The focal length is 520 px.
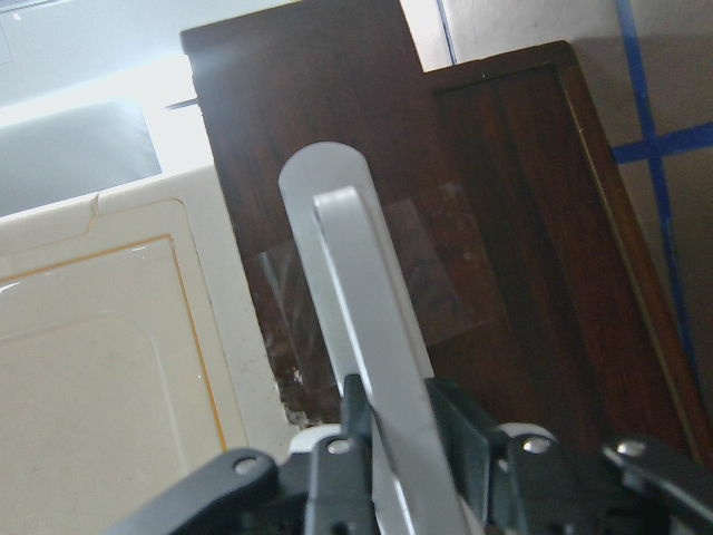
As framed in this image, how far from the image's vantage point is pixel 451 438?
132mm

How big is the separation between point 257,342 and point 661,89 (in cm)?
23.2

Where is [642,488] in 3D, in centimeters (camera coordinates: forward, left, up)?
(9.6, -5.1, -4.1)

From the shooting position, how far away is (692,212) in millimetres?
247

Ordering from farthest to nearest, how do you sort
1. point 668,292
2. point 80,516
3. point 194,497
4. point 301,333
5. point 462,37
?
point 462,37 → point 668,292 → point 80,516 → point 301,333 → point 194,497

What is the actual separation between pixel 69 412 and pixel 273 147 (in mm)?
185

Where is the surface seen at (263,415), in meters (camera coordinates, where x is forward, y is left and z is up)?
(0.269, 0.053, -0.077)

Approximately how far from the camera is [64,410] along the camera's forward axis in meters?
0.265

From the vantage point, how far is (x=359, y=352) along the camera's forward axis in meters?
0.138

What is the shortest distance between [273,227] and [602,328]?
0.193m

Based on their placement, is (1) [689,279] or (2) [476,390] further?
(1) [689,279]

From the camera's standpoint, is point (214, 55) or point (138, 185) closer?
point (214, 55)

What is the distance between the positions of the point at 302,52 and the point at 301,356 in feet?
0.354

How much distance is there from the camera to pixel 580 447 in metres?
0.270

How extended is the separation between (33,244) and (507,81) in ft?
0.889

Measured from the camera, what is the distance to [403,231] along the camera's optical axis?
183mm

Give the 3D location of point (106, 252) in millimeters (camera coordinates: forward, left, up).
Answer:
(274, 137, 7)

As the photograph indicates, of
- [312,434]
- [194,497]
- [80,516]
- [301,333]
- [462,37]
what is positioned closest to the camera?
[194,497]

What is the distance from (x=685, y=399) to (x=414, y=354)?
213 mm

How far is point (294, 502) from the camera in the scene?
0.329 feet

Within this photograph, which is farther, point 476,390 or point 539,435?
point 476,390

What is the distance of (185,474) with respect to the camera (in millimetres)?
263

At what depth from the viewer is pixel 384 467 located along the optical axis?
0.448 feet
